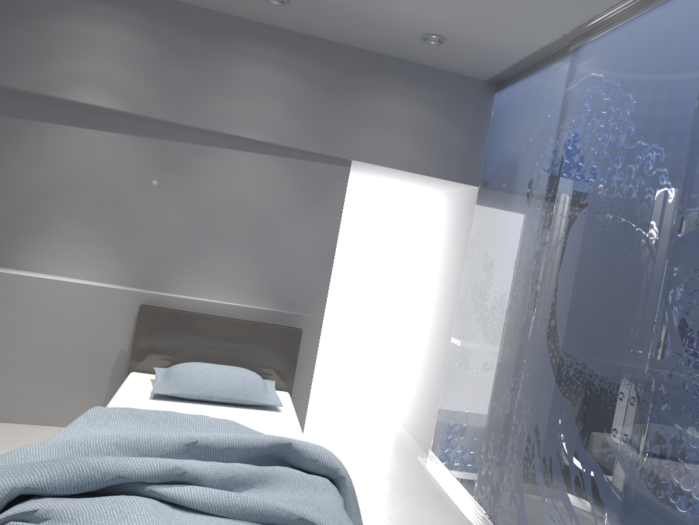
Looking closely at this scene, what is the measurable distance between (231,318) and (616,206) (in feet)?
7.84

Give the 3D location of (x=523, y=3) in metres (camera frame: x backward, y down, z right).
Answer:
(-3.01, -1.29, 0.87)

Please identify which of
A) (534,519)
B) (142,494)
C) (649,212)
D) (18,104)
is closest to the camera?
(142,494)

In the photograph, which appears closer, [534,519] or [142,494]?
[142,494]

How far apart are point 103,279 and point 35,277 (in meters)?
0.41

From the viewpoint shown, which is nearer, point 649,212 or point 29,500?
point 29,500

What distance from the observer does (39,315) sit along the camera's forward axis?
3662 mm

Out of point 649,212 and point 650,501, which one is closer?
point 650,501

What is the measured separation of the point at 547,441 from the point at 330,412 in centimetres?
256

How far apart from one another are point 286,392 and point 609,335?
2.06m

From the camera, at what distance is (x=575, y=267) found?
2914 mm

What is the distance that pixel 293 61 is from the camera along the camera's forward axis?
4018 mm

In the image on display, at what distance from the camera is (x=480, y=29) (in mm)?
3434

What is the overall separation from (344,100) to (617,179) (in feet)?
6.56

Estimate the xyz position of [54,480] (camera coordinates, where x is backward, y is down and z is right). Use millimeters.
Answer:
(-1836, 660, -894)

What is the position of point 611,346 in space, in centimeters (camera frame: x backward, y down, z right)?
(-255, 35, 111)

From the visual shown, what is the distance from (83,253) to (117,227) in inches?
10.5

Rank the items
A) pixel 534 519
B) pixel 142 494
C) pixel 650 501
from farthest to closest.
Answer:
1. pixel 534 519
2. pixel 650 501
3. pixel 142 494

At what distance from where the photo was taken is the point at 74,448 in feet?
7.22

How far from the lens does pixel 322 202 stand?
13.6ft

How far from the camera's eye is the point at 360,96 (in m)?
4.13

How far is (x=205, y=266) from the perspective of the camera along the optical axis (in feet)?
13.2

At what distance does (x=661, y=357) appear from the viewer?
2.22 meters
